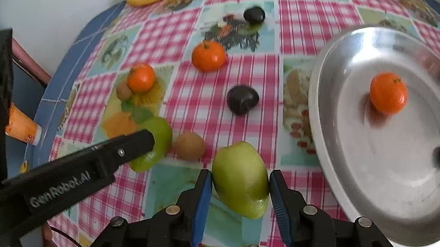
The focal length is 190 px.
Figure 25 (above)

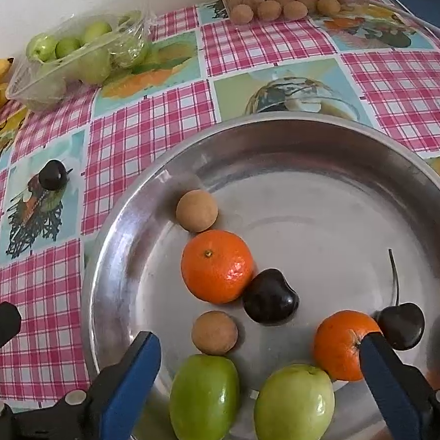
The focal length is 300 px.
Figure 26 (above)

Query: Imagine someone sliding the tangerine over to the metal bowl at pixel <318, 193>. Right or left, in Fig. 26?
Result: right
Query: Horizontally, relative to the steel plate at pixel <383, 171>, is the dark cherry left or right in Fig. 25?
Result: left
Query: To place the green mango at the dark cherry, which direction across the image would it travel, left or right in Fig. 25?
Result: right
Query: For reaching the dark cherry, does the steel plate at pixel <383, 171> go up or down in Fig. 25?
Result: up
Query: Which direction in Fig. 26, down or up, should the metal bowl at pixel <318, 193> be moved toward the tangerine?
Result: down
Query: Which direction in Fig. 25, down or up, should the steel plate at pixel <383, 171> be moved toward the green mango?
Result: up
